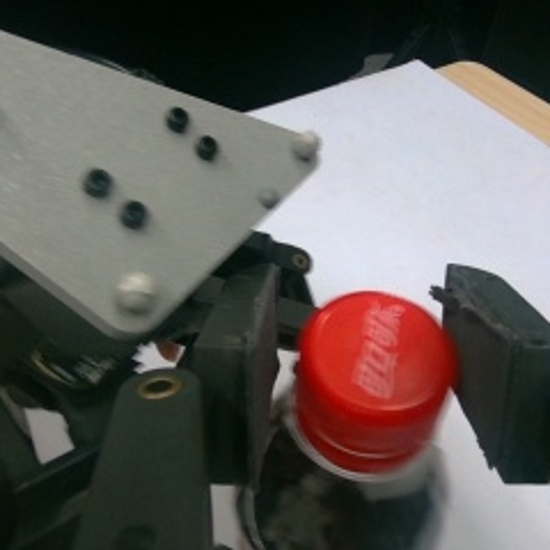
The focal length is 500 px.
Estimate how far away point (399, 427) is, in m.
0.10
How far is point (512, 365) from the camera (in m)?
0.09
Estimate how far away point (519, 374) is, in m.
0.09
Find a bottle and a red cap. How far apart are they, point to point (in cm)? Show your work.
Bottle: pixel (356, 441), depth ≈ 9.9 cm
Red cap: pixel (376, 363), depth ≈ 10.4 cm
Difference in the image plane ≈ 1.6 cm
Depth difference = 10.4 - 9.9 = 0.5 cm
Distance = √(difference in the image plane² + depth difference²) = √(1.6² + 0.5²) = 1.7 cm
